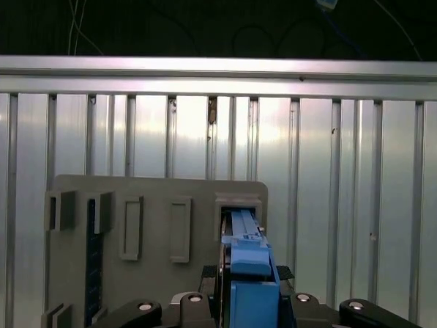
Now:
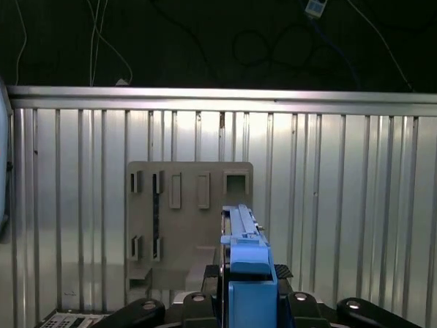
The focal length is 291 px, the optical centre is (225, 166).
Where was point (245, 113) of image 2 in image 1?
[252, 99]
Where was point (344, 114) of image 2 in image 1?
[421, 101]
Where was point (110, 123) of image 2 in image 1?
[24, 117]
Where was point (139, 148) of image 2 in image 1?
[71, 159]
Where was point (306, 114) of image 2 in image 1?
[355, 100]
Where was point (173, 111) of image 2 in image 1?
[129, 96]
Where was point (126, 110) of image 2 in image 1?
[50, 94]
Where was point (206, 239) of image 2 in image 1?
hidden
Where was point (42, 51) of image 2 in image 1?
[12, 49]
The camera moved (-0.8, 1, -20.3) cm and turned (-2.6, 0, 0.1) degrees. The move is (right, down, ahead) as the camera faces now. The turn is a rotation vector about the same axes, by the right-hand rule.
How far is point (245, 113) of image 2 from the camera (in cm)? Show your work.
In image 1: (252, 99)
Lens distortion: small
Without the rotation = (252, 99) rotated by (2.6, 0, -0.1) degrees = (252, 85)
Parallax in y = 85 - 113 = -28 px
Pixels from centre = 85 - 166 = -81 px
Depth = (focal length · move down - pixels from centre · move ahead) / parallax = (291 · 1 - (-81) · (-20.3)) / (-28) = (291 - 1644.3) / (-28) = -1353.3 / (-28) = 48.3 cm
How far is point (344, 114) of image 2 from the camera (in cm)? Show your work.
In image 1: (421, 101)
Lens distortion: small
Without the rotation = (421, 101) rotated by (2.6, 0, -0.1) degrees = (423, 87)
Parallax in x = 423 - 344 = 79 px
Pixels from centre = 423 - 225 = 198 px
Depth = (focal length · move right - pixels from centre · move ahead) / parallax = (291 · (-0.8) - 198 · (-20.3)) / 79 = (-232.8 - (-4019.4)) / 79 = 3786.6 / 79 = 47.9 cm
